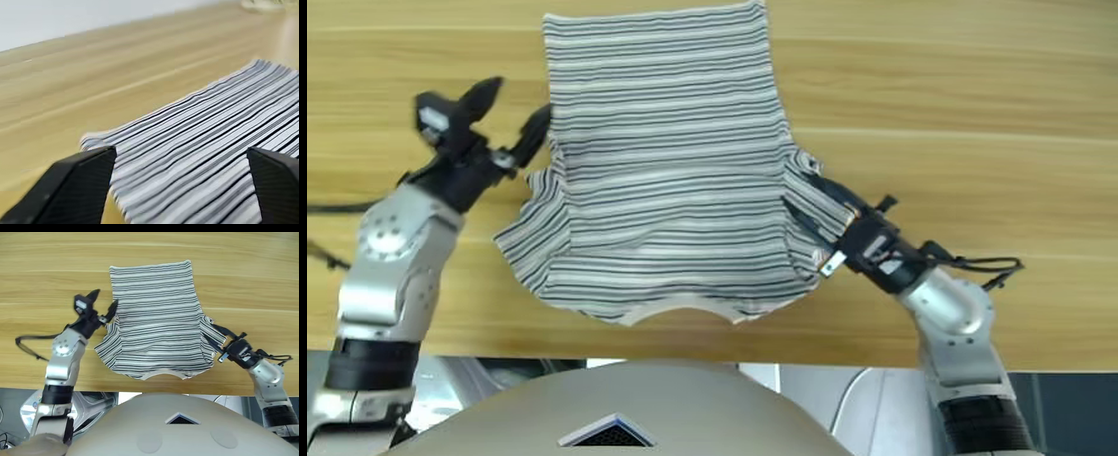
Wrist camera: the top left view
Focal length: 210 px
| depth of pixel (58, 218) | 60mm |
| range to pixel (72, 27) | 613mm |
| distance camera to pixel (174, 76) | 343mm |
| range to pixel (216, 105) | 246mm |
